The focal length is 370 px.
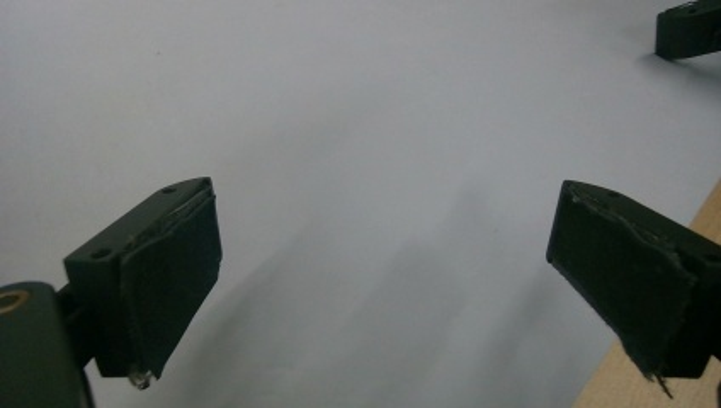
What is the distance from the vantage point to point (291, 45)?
174 mm

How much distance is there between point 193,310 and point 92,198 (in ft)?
0.265

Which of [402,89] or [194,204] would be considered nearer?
[194,204]

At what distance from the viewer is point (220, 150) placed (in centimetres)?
14.4

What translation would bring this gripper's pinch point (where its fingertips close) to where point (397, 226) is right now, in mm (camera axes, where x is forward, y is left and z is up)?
(21, -3, -6)

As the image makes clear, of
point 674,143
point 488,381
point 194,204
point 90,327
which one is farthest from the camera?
point 674,143

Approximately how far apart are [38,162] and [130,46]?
6.7 centimetres

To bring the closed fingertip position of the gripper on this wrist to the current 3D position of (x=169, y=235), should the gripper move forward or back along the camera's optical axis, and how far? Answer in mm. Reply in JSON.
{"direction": "back", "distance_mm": 38}

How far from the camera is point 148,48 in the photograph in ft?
0.556

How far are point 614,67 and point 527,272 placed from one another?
0.124 metres

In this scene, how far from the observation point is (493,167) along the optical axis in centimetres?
14.7

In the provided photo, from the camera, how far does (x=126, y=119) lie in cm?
14.9

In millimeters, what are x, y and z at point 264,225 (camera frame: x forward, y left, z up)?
(130, 34, -7)

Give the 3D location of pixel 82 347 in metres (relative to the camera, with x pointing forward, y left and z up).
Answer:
(0.061, 0.047, -0.024)

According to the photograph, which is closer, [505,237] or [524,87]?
[505,237]

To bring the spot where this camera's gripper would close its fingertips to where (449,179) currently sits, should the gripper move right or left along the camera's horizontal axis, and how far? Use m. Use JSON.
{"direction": "right", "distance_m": 0.025}

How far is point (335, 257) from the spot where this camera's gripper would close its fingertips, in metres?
0.028

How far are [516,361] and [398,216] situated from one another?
0.059 metres

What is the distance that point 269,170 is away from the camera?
0.140 metres

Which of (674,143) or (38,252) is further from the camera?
(674,143)

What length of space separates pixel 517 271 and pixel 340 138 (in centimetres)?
8.3

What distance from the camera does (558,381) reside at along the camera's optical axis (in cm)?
11.1

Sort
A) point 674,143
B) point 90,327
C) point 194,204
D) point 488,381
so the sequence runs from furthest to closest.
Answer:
point 674,143
point 488,381
point 194,204
point 90,327

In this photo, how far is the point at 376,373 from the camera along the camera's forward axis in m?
0.109

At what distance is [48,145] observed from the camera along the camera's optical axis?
0.462 feet

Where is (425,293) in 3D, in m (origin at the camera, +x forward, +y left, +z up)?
(0.121, -0.021, -0.029)

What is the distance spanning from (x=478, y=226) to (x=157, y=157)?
12.4cm
